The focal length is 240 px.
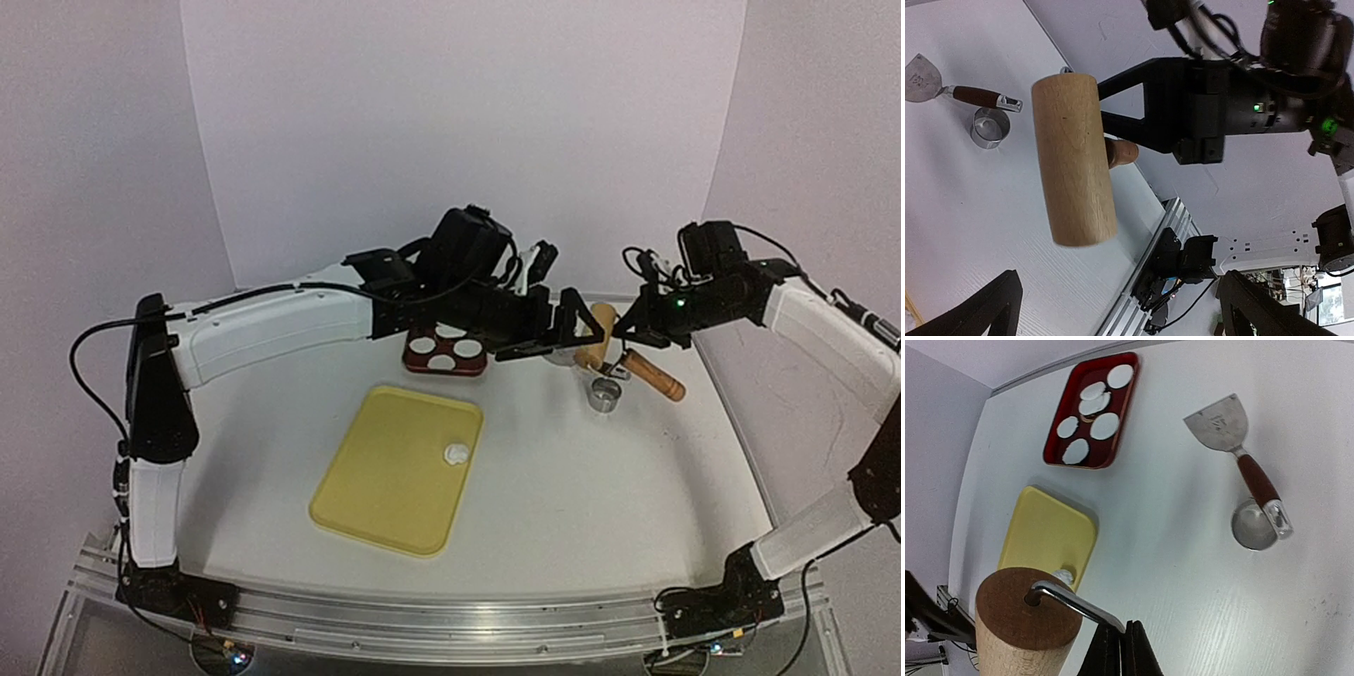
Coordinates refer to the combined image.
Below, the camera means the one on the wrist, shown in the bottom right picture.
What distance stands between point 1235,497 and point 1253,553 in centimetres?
7.5

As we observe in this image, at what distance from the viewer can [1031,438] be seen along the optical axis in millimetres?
518

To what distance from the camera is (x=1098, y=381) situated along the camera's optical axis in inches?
17.50

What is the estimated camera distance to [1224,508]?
29.6 centimetres

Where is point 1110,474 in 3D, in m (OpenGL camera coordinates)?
(-0.022, 0.056, -0.391)

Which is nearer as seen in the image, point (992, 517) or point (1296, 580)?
point (1296, 580)

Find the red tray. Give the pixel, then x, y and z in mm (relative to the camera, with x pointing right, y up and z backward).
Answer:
[1076,464], at (-85, 78, -425)

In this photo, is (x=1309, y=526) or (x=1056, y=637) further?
(x=1309, y=526)

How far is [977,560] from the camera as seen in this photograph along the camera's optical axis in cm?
57.1

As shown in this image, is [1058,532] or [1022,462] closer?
[1058,532]

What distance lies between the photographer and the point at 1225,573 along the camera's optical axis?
11.08 inches

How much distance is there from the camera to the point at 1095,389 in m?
0.425

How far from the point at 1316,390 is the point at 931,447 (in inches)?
37.99

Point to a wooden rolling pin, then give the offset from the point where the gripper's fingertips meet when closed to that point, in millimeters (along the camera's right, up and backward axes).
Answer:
[1024, 627], offset (-42, 4, 11)

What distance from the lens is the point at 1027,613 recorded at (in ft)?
0.290

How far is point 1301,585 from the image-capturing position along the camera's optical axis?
230 mm

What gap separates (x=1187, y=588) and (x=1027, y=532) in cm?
33.7

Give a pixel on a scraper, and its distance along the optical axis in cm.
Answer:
[1221, 424], 31.2 cm

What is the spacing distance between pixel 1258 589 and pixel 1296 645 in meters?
0.097

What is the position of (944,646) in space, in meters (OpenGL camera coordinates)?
(-0.709, -0.547, -0.659)

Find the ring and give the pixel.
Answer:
[1252,526]
